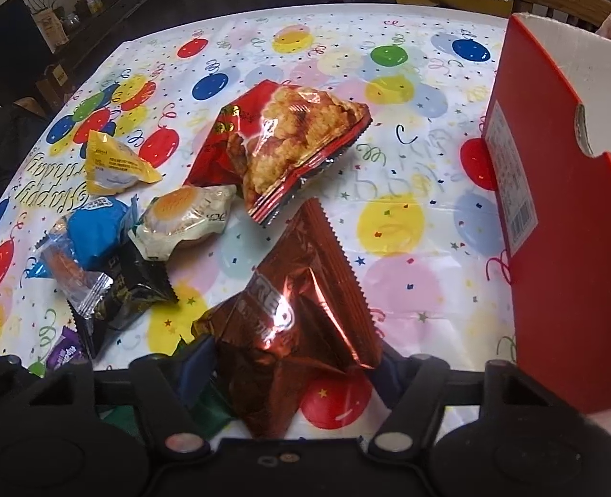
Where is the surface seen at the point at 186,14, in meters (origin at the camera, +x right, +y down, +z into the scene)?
(-0.915, -1.856, 2.241)

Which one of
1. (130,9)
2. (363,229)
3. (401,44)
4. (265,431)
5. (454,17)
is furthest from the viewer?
(130,9)

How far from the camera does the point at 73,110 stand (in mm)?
345

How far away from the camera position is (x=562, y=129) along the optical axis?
0.121 m

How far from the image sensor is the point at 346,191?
227mm

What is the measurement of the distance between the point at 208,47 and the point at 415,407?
423 mm

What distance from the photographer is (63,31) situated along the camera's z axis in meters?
1.609

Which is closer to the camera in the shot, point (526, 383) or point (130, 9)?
point (526, 383)

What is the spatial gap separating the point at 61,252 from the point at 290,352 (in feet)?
0.519

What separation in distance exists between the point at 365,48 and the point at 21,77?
2.156 m

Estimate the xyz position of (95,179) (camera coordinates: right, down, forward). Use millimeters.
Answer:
(-163, -55, 239)

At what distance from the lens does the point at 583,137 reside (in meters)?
0.107

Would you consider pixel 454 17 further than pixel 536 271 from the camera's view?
Yes

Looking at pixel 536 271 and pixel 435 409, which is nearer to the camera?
pixel 435 409

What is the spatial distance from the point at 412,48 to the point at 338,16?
0.117 metres

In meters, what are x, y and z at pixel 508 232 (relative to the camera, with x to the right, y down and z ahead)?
(0.124, -0.010, 0.192)

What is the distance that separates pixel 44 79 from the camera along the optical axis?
147.0 cm

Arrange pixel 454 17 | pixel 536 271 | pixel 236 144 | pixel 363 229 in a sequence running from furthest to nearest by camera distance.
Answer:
pixel 454 17 > pixel 363 229 > pixel 236 144 > pixel 536 271

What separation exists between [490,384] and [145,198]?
24.9 centimetres

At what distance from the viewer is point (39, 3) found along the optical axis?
1.518 m

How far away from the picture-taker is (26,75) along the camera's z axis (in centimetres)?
141.3

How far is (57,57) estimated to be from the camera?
63.17 inches

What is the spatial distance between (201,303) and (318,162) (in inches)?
4.10
